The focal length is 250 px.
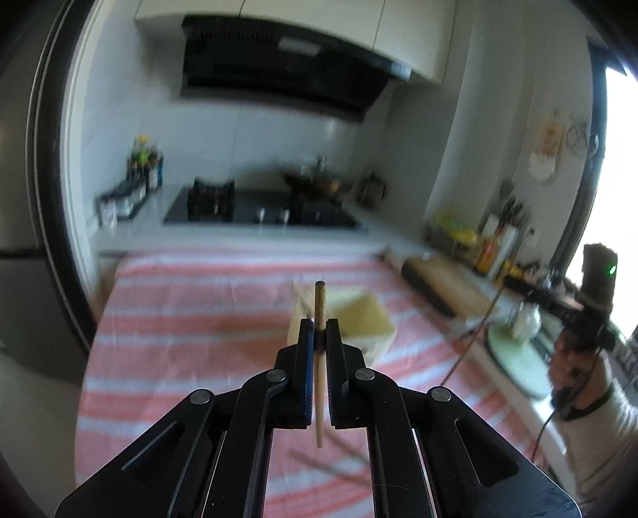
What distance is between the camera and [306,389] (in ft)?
0.249

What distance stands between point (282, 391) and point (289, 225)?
79.9 cm

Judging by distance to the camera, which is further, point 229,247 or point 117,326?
point 229,247

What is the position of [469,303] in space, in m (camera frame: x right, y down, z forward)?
(0.457, 0.118, 0.629)

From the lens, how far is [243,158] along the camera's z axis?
1.086 metres

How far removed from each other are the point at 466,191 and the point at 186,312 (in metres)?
1.173

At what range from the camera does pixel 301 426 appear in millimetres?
66

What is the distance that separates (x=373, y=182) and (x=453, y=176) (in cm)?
44.3

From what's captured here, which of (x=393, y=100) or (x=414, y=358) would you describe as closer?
(x=414, y=358)

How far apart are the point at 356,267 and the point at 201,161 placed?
87.1 centimetres

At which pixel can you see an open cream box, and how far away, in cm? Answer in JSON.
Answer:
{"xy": [359, 318], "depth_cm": 48.7}

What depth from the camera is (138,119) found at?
735 mm

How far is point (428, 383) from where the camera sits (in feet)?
1.477

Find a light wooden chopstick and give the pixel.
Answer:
(319,302)

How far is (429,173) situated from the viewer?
3.132 ft

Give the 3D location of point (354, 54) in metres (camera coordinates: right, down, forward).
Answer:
(0.137, -0.772, 0.657)

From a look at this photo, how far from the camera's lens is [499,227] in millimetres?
788

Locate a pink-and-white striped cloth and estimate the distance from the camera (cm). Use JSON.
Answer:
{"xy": [191, 318], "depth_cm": 46.4}

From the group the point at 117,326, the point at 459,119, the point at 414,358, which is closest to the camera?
the point at 117,326

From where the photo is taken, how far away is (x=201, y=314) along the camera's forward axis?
1.585 ft
